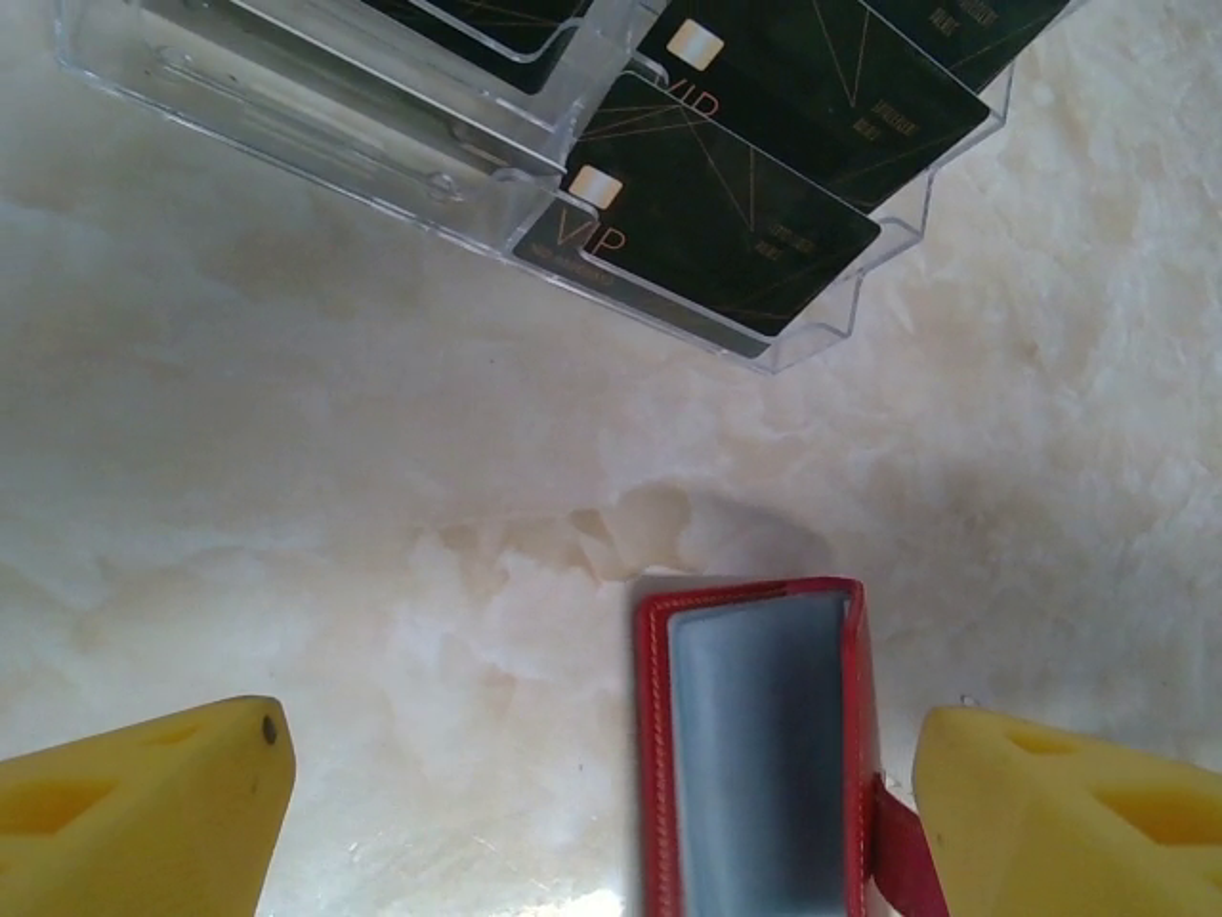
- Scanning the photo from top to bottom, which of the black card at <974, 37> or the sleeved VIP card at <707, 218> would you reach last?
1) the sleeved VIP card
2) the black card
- 1
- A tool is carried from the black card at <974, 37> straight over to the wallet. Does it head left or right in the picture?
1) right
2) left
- 2
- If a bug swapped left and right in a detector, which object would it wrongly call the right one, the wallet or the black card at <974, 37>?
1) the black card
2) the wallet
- 2
